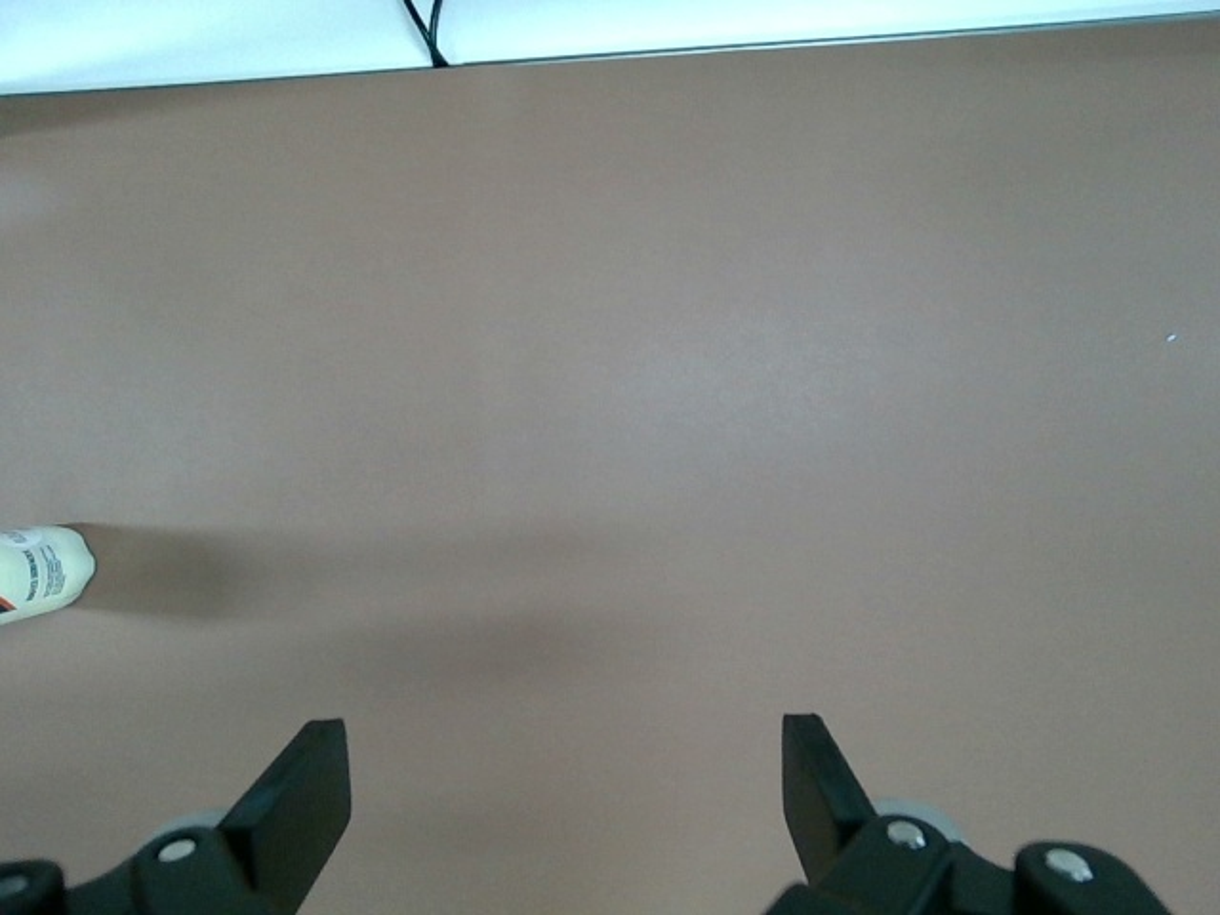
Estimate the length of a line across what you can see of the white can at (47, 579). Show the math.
True span ≈ 6.6 cm
Opposite edges: (47, 527), (47, 610)
Apparent span = 610 - 527 = 83 px
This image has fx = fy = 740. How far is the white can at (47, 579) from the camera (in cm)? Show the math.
Depth = focal length * true span / apparent span = 740 * 6.6 / 83 = 58.8 cm
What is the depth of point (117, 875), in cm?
10.2
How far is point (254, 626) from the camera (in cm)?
63.1
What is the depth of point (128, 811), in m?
0.637
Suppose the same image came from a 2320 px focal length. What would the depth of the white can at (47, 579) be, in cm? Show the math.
Depth = focal length * true span / apparent span = 2320 * 6.6 / 83 = 184.5 cm
